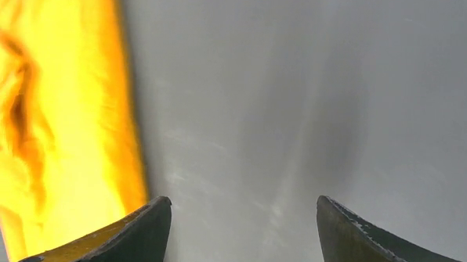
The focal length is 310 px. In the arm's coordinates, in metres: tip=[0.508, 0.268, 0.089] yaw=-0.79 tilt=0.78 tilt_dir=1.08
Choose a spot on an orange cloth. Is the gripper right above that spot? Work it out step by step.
Orange cloth: at (72, 178)
Where the gripper would land: (270, 178)
Error right in the image ≈ -0.149 m
Error up in the image ≈ -0.006 m
Image right, in the arm's axes = (cos(yaw), sin(yaw)) = (cos(-0.79), sin(-0.79)) = (0.704, -0.710)
Image up, in the arm's axes = (-sin(yaw), cos(yaw)) = (0.710, 0.704)
Move = error right × image right + error up × image up = -0.149 × (0.704, -0.710) + (-0.006) × (0.710, 0.704) = (-0.109, 0.102) m
Goal = tip + move = (0.508, 0.268) + (-0.109, 0.102) = (0.399, 0.370) m
Length of the move = √((-0.109)² + 0.102²) = 0.149 m
Lined up (within 0.02 m)? 0.149 ≥ 0.02, so no
